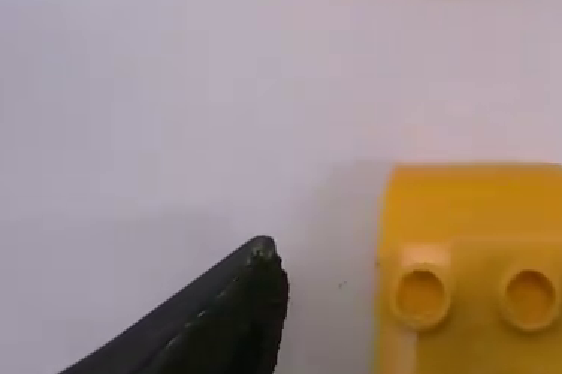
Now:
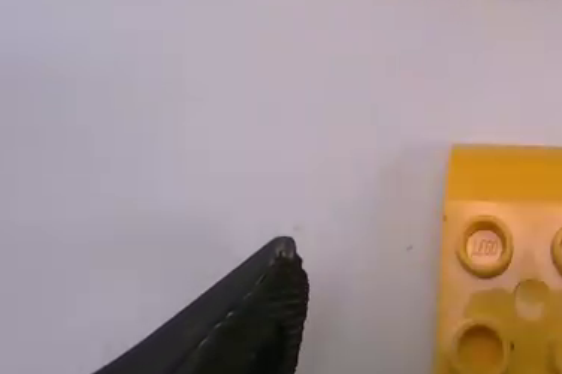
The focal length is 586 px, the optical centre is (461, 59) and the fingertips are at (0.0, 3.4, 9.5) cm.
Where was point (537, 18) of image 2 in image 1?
[485, 15]
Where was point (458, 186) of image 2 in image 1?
[395, 219]
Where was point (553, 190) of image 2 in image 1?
[494, 225]
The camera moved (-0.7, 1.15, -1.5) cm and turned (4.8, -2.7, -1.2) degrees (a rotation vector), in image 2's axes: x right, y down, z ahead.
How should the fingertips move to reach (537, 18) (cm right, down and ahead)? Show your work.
Same point in image 1: (485, 15)
Lens distortion: small
Without the rotation = (485, 15) rotated by (-4.8, 2.7, 1.2) degrees = (513, 65)
Shift in y = 65 - 18 = 47 px
Pixels from centre = 65 - 59 = 6 px
Depth = (focal length * move down - pixels from centre * move ahead) / shift = (586 * 1.15 - 6 * (-1.5)) / 47 = (673.9 - (-9)) / 47 = 682.9 / 47 = 14.5 cm
Right of the camera = (x - centre x) * depth / focal length = (537 - 461) * 14.5 / 586 = 1.9 cm
Down from the camera = (y - centre y) * depth / focal length = (18 - 59) * 14.5 / 586 = -1.0 cm
From the fingertips = (right, down, depth) - fingertips = (1.9, -1.0, 14.5) - (0.0, 3.4, 9.5) = (1.9, -4.4, 5.0) cm
Between the fingers? no
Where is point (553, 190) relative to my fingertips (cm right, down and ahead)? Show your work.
Same point in image 1: (494, 225)
Lens distortion: small
Without the rotation = (494, 225) rotated by (-4.8, 2.7, 1.2) degrees = (519, 281)
Shift in y = 281 - 190 = 91 px
Pixels from centre = 281 - 59 = 222 px
Depth = (focal length * move down - pixels from centre * move ahead) / shift = (586 * 1.15 - 222 * (-1.5)) / 91 = (673.9 - (-333)) / 91 = 1006.9 / 91 = 11.1 cm
Right of the camera = (x - centre x) * depth / focal length = (553 - 461) * 11.1 / 586 = 1.7 cm
Down from the camera = (y - centre y) * depth / focal length = (190 - 59) * 11.1 / 586 = 2.5 cm
From the fingertips = (right, down, depth) - fingertips = (1.7, 2.5, 11.1) - (0.0, 3.4, 9.5) = (1.7, -0.9, 1.6) cm
Between the fingers? no
